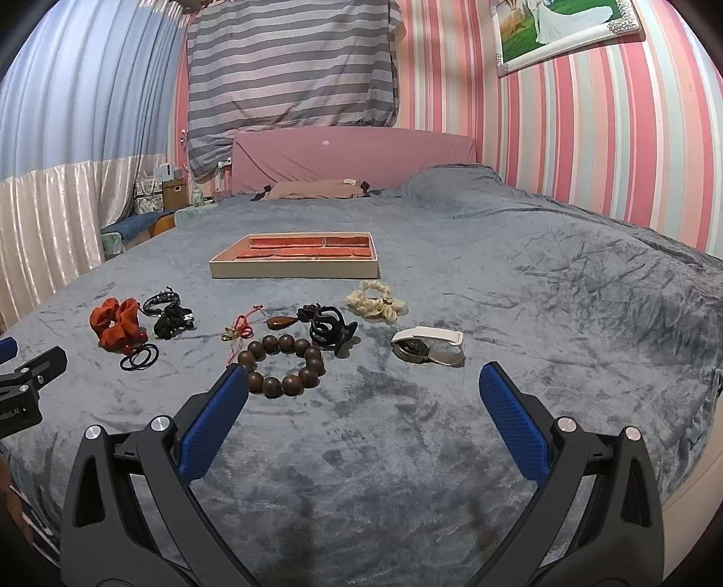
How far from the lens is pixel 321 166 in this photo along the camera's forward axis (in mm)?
1995

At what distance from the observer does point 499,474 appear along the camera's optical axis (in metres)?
0.160

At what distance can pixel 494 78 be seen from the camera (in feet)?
4.950

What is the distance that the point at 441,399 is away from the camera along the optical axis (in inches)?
9.73

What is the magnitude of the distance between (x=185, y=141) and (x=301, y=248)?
86.76 inches

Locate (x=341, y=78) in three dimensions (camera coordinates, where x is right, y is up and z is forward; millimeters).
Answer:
(-153, 1630, 1736)

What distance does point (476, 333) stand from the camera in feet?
1.149

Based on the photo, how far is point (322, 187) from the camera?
76.55 inches

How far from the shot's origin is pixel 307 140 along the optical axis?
6.355ft

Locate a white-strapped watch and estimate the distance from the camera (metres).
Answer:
(428, 345), 0.330 metres

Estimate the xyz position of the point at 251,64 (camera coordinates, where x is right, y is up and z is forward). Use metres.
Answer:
(-0.885, 1.788, 1.571)

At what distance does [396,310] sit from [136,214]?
91.93 inches

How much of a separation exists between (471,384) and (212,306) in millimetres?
378

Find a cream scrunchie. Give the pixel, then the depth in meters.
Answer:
(374, 302), 0.378 meters

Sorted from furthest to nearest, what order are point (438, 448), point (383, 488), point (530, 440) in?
point (438, 448)
point (383, 488)
point (530, 440)

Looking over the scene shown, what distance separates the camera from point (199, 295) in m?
0.430

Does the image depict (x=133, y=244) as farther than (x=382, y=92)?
No

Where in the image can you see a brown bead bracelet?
(286,366)

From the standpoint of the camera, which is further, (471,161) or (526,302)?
(471,161)

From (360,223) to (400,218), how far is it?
21.3 centimetres
